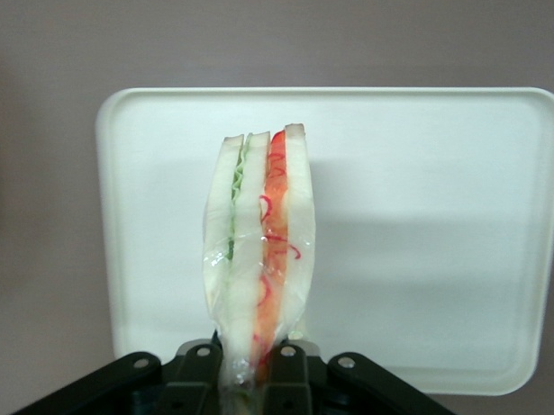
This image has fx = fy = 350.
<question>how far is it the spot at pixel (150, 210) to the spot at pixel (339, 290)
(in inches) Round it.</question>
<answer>7 in</answer>
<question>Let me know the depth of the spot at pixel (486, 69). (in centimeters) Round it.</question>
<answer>28 cm</answer>
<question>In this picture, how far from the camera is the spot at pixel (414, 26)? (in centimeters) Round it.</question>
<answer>28 cm</answer>
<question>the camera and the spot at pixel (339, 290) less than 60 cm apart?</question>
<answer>yes</answer>
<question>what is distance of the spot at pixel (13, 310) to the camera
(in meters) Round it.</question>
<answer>0.34 m</answer>
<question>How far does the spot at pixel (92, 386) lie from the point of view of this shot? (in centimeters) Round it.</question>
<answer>10 cm</answer>
